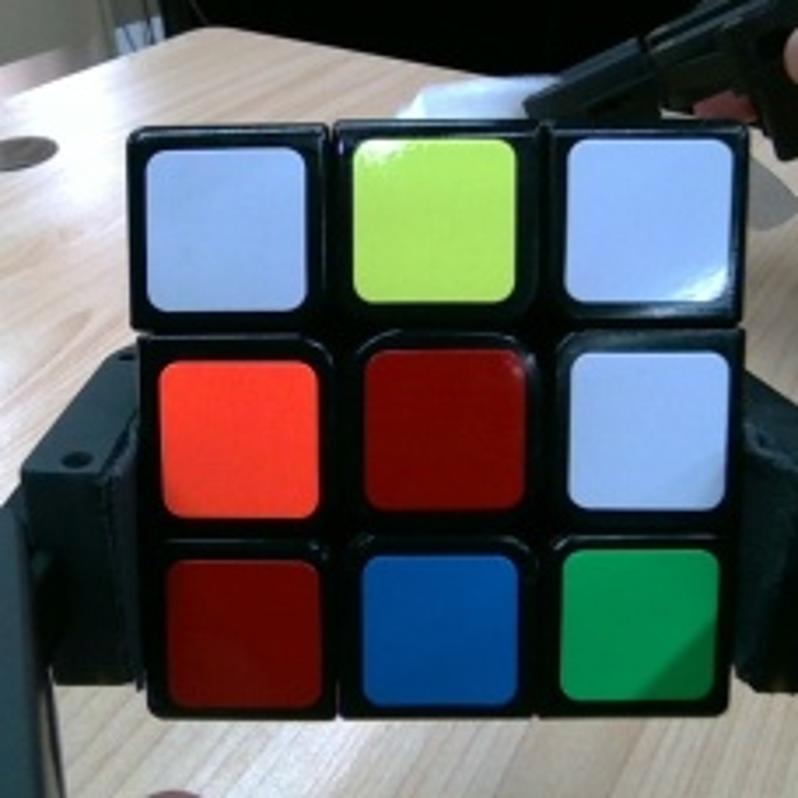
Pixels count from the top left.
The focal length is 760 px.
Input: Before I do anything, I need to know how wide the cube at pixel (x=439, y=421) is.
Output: 5.9cm
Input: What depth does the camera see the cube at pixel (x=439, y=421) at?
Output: 7.5cm
